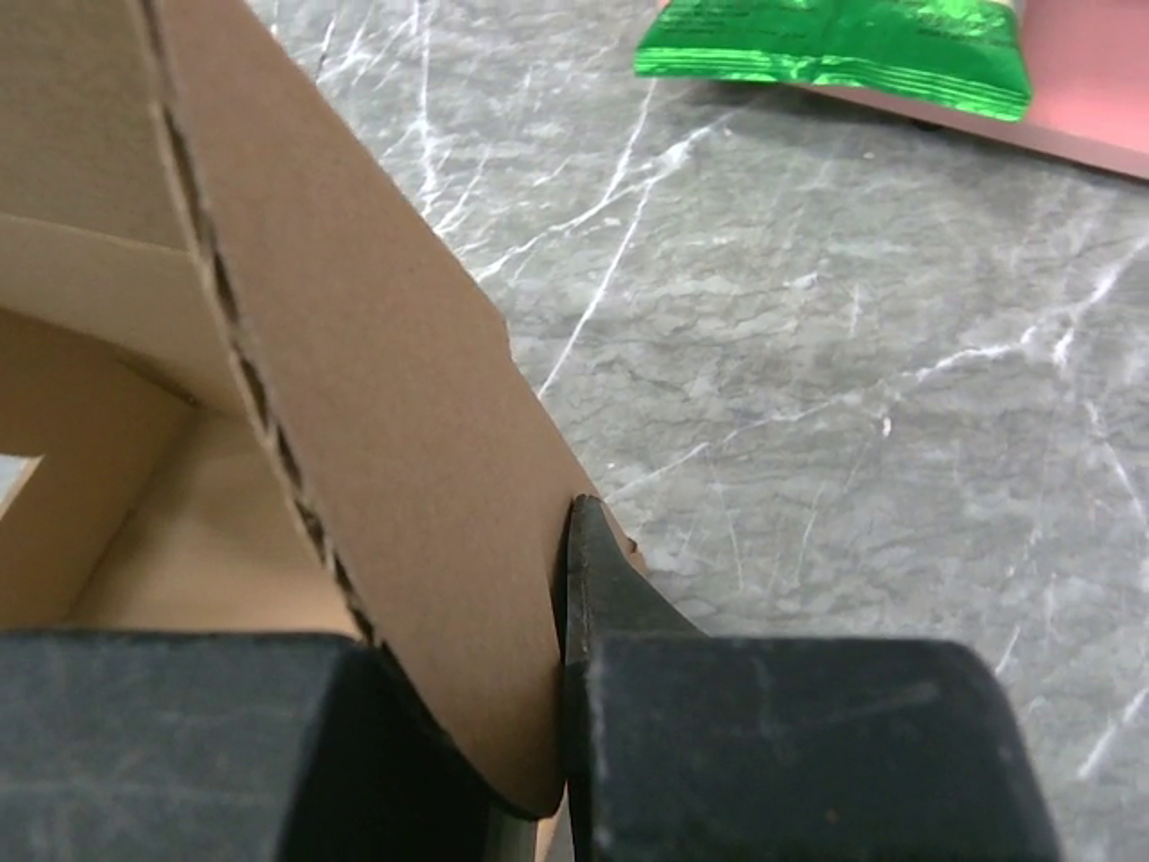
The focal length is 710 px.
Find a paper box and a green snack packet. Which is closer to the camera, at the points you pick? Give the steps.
Paper box: at (248, 354), depth ≈ 5.4 cm
Green snack packet: at (947, 52), depth ≈ 29.4 cm
Compare the depths: 5.4 < 29.4
Answer: paper box
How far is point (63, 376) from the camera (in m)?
0.297
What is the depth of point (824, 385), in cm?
33.6
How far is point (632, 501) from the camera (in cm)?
32.9
